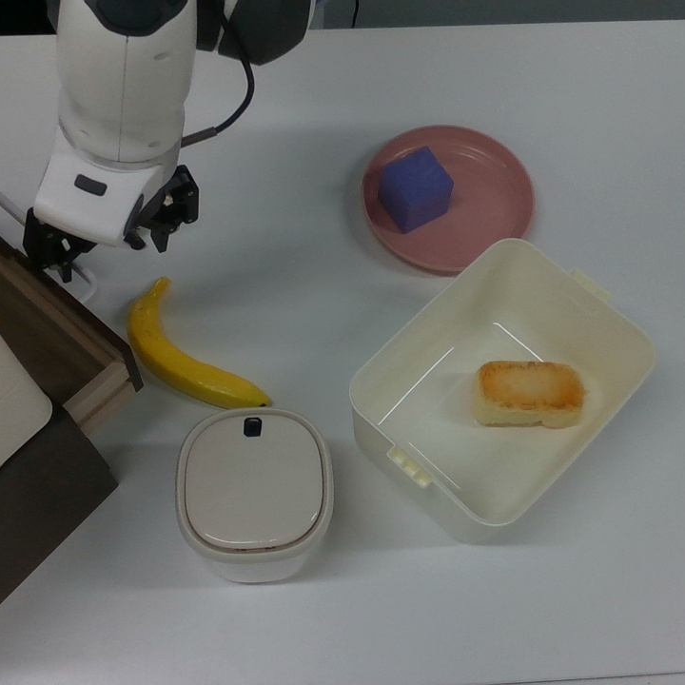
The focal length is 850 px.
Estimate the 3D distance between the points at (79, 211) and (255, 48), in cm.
17.0
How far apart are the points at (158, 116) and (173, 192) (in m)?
0.186
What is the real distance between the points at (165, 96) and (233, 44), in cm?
9.2
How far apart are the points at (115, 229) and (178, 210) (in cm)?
18.7
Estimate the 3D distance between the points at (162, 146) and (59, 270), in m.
0.219
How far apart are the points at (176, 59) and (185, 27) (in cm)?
2.0
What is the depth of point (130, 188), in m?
0.601
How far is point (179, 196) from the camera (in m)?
0.743
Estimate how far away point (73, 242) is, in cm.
72.5
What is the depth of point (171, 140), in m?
0.602
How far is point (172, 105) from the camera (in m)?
0.555
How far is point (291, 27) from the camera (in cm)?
59.9
